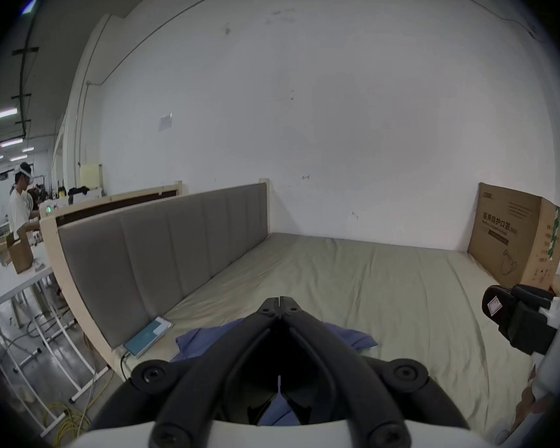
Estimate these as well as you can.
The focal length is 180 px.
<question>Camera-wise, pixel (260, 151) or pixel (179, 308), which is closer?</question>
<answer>Pixel (179, 308)</answer>
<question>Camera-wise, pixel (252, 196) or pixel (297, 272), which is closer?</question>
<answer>Pixel (297, 272)</answer>
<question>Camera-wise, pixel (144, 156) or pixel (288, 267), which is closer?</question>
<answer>Pixel (288, 267)</answer>
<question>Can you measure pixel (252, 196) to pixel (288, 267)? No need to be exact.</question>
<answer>Around 45 centimeters</answer>
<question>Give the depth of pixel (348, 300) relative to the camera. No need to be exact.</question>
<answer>Around 58 centimeters</answer>
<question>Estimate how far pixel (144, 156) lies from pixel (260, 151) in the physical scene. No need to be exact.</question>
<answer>Around 148 centimeters</answer>
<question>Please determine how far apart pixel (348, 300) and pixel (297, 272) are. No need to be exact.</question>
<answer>Around 26 centimeters</answer>
